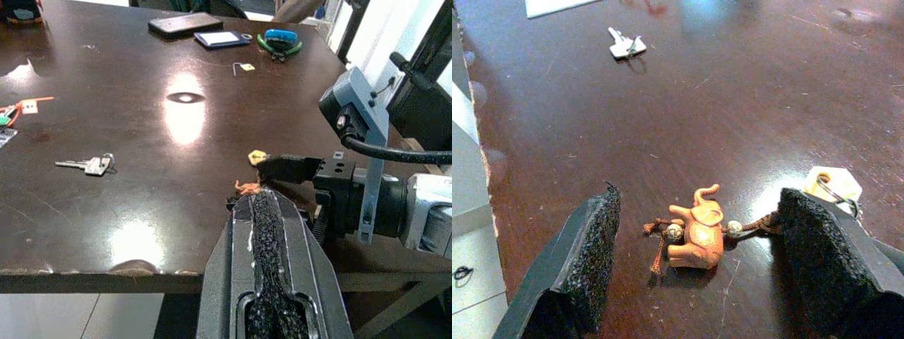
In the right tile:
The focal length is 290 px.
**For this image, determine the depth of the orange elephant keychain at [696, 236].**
Roughly 0.103 m from the viewpoint.

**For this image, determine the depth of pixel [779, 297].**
Roughly 0.099 m from the viewpoint.

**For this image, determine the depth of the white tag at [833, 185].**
Roughly 0.120 m from the viewpoint.

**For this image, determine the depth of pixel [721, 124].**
Roughly 0.154 m from the viewpoint.

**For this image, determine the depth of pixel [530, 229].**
Roughly 0.129 m from the viewpoint.

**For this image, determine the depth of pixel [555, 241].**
Roughly 0.078 m from the viewpoint.

